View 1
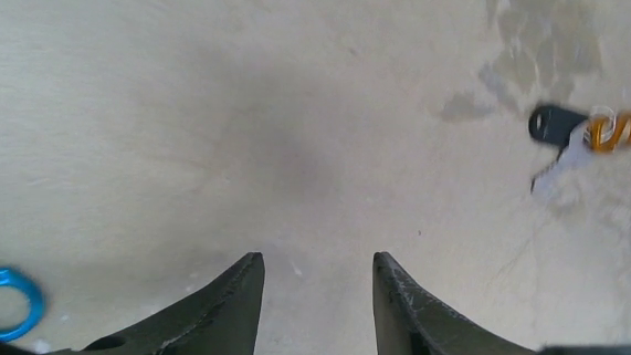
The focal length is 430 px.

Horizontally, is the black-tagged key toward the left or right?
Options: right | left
right
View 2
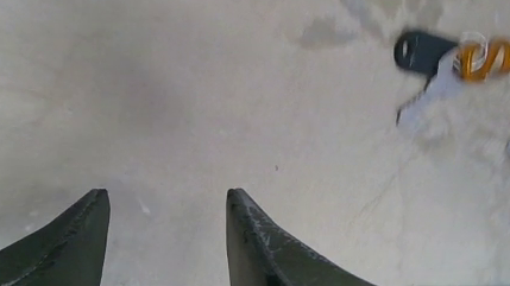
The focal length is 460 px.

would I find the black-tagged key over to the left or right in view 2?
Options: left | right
right
